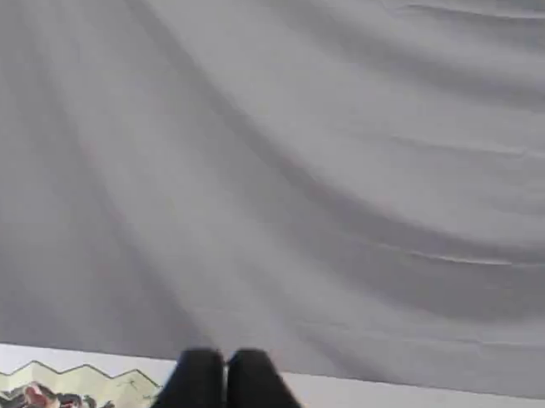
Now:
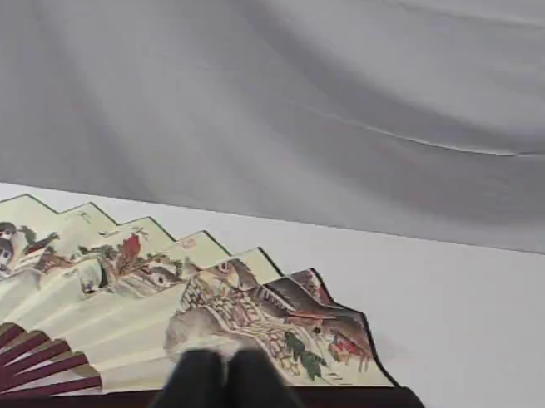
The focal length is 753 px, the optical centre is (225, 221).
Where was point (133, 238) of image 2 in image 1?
hidden
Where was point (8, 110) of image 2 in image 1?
[61, 243]
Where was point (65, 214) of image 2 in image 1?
[117, 380]
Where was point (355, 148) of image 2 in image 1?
[368, 262]
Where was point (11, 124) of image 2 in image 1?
[64, 254]
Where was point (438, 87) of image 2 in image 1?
[437, 208]
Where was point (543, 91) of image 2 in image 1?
[533, 208]
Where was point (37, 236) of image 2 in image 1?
[97, 404]
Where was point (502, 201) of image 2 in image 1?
[505, 305]
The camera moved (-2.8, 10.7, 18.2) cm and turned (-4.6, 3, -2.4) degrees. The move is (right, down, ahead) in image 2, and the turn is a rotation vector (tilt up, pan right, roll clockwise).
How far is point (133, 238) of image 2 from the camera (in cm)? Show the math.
Same point in image 1: hidden, so can't triangulate
Estimated depth ≈ 60.9 cm
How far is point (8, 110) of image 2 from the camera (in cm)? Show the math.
Same point in image 1: (61, 243)
Lens distortion: small
Corrected for the turn = (61, 243) rotated by (4.6, -3, 2.4) degrees = (19, 175)
Shift in y = 175 − 110 = 65 px
Pixels from centre = 175 − 221 = -46 px
Depth = (focal length × move down − pixels from centre × move ahead) / shift = (753 × 10.7 − (-46) × 18.2) / 65 = (8057.1 − (-837.2)) / 65 = 8894.3 / 65 = 136.8 cm
